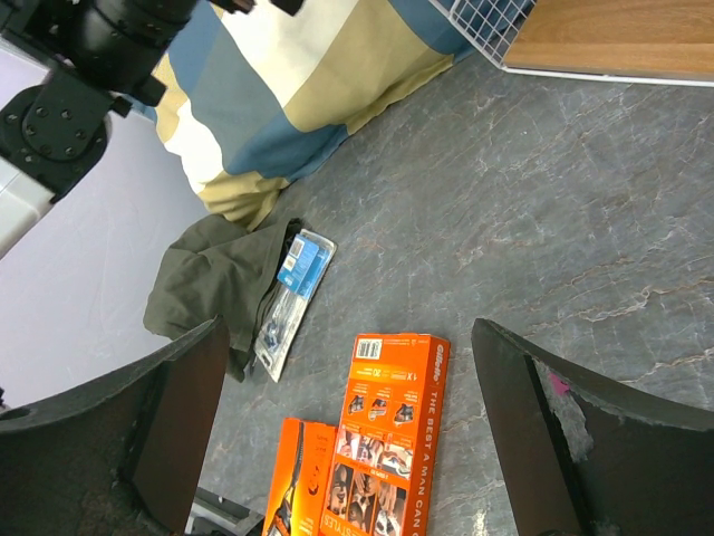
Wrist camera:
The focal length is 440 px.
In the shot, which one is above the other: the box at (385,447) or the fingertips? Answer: the fingertips
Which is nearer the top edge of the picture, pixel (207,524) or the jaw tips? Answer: the jaw tips
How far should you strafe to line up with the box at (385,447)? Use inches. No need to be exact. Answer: right: 1in
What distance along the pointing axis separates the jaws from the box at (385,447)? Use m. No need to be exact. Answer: 0.03m
